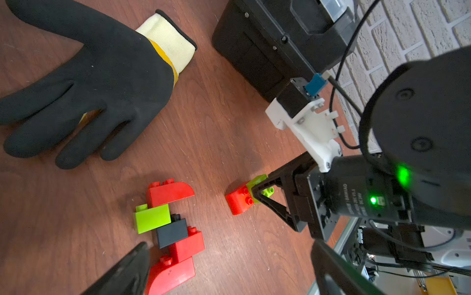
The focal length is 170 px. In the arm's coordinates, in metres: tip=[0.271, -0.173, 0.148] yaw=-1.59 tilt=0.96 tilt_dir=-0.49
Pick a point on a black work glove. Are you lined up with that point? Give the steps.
Black work glove: at (102, 76)
Where the gripper would land, going straight down: (177, 231)
Gap right in the picture ≈ -0.101 m
Gap up in the picture ≈ 0.156 m
Picture right, in the arm's axes = (cos(yaw), sin(yaw)) = (cos(-1.59), sin(-1.59)) = (-0.019, -1.000)
Picture up, in the arm's axes = (-sin(yaw), cos(yaw)) = (1.000, -0.019)
Move = gap right × picture right + gap up × picture up = -0.101 × (-0.019, -1.000) + 0.156 × (1.000, -0.019) = (0.158, 0.098) m
Goal = tip + move = (0.271, -0.173) + (0.158, 0.098) = (0.429, -0.075) m
Length of the move = √(0.158² + 0.098²) = 0.186 m
Lined up (within 0.02 m)? 0.186 ≥ 0.02, so no
